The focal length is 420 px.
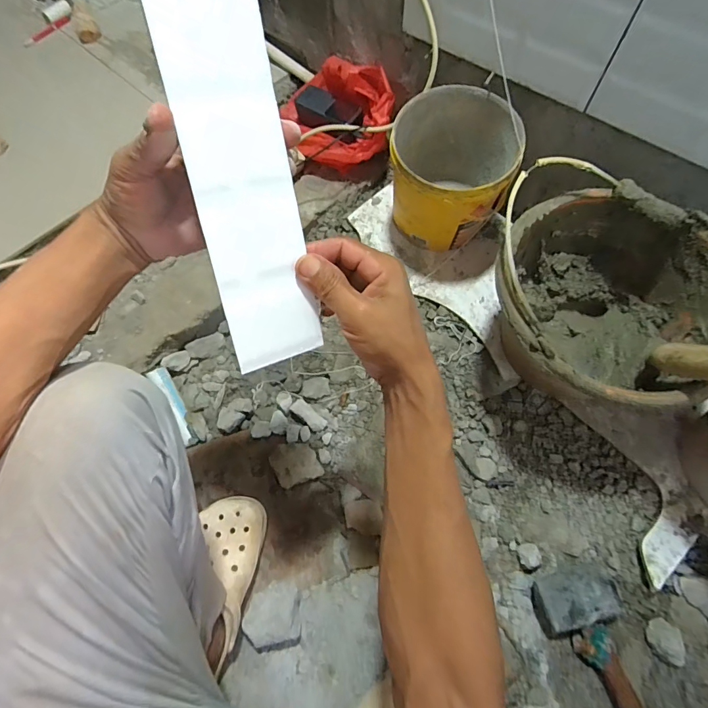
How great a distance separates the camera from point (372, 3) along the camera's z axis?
633 millimetres

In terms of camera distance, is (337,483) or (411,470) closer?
(411,470)

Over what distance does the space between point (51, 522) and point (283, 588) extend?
1.260 feet

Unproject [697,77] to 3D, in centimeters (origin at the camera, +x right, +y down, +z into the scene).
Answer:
(37.0, -30.1, 44.1)

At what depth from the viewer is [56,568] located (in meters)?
0.282

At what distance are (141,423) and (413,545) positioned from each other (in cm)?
21.6

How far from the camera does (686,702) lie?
559 millimetres

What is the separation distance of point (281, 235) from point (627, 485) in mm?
609

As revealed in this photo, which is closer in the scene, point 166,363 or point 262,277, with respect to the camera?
point 262,277

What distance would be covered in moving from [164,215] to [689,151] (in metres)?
0.613

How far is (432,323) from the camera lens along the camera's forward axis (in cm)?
71.9

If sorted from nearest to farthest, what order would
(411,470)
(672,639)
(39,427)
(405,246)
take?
(39,427)
(411,470)
(672,639)
(405,246)

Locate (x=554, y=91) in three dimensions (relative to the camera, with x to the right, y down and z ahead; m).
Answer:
(0.270, -0.358, 0.547)

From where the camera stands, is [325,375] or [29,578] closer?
[29,578]

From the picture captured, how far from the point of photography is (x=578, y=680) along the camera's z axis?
1.885 feet

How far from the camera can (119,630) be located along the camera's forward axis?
0.314 metres

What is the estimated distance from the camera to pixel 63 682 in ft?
0.992

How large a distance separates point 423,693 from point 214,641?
32.7 centimetres

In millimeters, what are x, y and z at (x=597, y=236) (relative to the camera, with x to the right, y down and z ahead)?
(348, -170, 597)

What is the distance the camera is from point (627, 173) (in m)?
0.577

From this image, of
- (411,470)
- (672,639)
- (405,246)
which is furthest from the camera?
(405,246)

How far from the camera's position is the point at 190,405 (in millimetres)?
693

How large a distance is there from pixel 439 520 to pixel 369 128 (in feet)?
2.129
